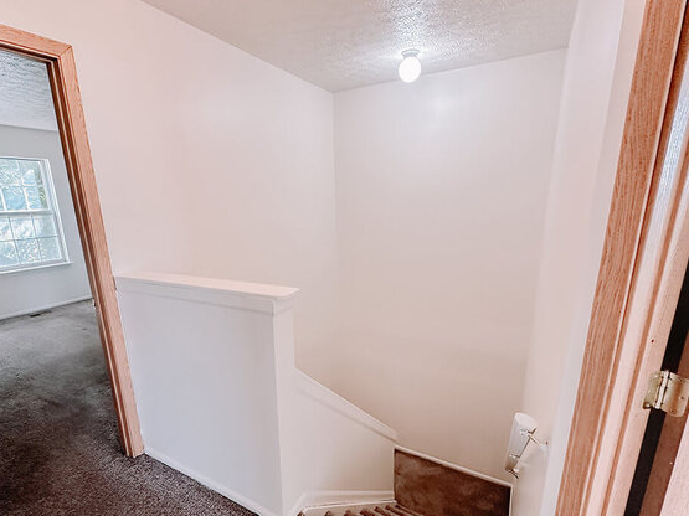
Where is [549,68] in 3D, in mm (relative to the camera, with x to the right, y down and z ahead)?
(1481, -1360, 2088)

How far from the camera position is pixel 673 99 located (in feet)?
1.65

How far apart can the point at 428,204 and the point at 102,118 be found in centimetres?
229

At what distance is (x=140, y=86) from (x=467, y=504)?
3957mm

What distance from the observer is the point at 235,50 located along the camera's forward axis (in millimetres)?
2109

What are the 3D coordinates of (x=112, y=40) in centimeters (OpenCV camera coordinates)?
(-113, -107, 154)

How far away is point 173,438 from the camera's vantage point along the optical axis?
5.33ft

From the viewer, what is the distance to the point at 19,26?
50.6 inches

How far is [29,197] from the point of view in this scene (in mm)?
4534

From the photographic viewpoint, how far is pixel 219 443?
1.46 m

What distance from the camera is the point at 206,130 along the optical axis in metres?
2.00

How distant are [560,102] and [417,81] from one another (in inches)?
43.9

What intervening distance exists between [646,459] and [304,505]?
140 centimetres

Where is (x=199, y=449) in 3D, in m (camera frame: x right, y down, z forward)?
(-0.72, 0.96, 1.55)

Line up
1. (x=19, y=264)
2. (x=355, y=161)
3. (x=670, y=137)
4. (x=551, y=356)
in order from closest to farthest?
1. (x=670, y=137)
2. (x=551, y=356)
3. (x=355, y=161)
4. (x=19, y=264)

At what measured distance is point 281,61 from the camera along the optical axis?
2.31 m

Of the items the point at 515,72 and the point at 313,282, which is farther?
the point at 313,282

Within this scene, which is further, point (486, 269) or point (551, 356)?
point (486, 269)

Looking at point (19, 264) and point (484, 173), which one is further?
point (19, 264)

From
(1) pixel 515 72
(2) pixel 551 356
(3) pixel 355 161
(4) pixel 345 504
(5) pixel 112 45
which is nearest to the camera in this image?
(2) pixel 551 356

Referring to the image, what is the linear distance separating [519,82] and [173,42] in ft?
7.69

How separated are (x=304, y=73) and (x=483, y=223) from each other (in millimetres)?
1959

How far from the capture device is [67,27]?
1.40m
